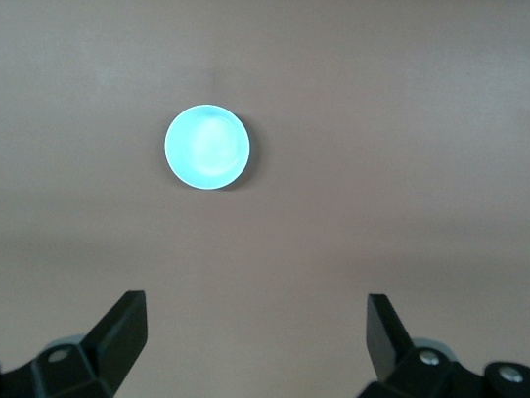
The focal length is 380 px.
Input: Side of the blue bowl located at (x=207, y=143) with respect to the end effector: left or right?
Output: Left.
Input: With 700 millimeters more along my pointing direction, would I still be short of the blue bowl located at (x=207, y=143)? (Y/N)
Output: N.
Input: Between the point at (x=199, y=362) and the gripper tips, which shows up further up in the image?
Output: The gripper tips.
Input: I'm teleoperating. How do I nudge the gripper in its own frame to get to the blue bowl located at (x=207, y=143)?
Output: 102 millimeters left, 44 millimeters up, 417 millimeters forward.
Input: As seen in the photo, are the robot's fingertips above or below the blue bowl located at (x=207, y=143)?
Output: Below.
